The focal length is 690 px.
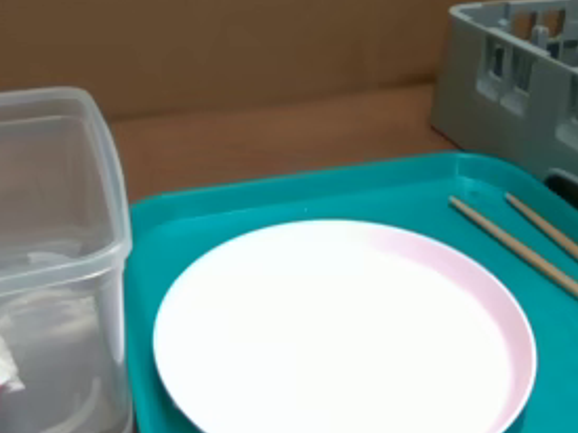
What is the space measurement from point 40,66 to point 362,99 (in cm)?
29.1

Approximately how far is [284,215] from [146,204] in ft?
0.306

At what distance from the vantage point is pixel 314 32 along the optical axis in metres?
0.626

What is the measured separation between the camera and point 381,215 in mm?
473

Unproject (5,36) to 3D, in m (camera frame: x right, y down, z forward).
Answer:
(-0.227, -0.144, 0.542)

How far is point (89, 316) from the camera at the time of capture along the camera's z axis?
0.262 m

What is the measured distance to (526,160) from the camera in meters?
0.501

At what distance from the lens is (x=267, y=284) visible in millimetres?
394

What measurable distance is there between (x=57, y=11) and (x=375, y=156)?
11.12 inches

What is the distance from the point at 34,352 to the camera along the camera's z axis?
10.21 inches

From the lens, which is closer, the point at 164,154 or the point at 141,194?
the point at 141,194

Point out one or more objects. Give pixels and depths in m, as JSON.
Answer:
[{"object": "white plate", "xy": [339, 339], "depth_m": 0.361}]

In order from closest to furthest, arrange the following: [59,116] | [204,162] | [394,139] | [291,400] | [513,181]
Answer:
[291,400] < [59,116] < [513,181] < [204,162] < [394,139]

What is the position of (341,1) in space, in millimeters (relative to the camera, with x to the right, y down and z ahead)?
(48, -198, 620)

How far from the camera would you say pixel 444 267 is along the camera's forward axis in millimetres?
395

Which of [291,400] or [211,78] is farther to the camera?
[211,78]

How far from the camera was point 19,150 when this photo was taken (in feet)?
1.277

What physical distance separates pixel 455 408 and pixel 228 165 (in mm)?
285
